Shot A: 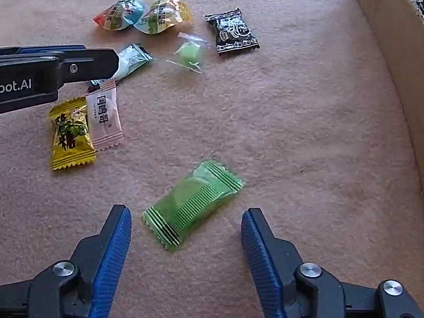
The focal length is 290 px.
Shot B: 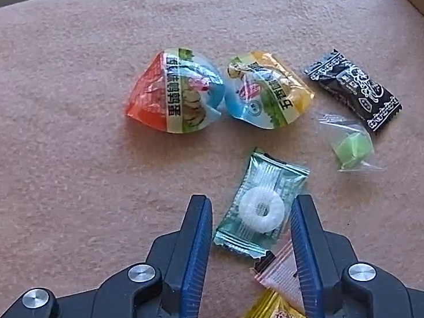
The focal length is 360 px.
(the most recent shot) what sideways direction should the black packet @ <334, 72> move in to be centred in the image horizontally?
Left.

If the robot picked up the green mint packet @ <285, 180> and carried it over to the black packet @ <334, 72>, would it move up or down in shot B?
Up.

